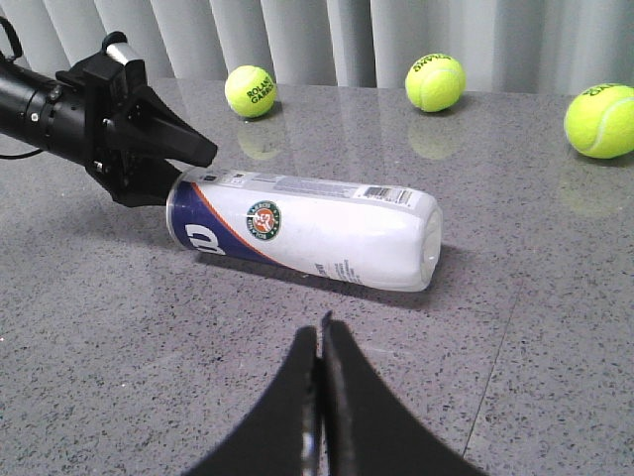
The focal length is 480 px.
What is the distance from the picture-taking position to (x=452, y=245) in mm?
375

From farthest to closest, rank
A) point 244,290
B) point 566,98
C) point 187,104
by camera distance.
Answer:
point 187,104 > point 566,98 > point 244,290

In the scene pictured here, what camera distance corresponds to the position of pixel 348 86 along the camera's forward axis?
2.341 ft

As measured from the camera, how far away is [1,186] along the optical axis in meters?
0.616

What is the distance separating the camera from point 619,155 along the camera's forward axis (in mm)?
421

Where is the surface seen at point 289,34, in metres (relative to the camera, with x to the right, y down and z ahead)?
(-0.047, -0.290, 0.732)

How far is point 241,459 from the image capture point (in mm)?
65

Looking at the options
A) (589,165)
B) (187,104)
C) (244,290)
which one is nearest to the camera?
(244,290)

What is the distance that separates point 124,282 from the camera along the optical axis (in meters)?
0.408

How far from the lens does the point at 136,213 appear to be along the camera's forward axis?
19.73 inches

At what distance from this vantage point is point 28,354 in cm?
35.5

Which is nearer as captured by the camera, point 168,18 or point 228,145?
point 228,145

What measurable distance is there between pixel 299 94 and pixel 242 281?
415mm

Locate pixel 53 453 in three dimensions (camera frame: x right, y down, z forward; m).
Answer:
(-0.154, 0.130, 0.282)

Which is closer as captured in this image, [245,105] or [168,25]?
[245,105]

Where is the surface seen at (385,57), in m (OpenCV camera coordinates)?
(0.090, -0.236, 0.674)

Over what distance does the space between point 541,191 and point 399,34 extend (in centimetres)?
34.1

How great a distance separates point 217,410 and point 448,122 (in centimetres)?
40.8

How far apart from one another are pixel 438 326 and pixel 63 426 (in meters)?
0.238

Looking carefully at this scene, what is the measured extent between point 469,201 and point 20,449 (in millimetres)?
366

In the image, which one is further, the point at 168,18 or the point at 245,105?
the point at 168,18

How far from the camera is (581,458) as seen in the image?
0.231 m

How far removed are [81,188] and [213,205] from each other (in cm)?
29.2
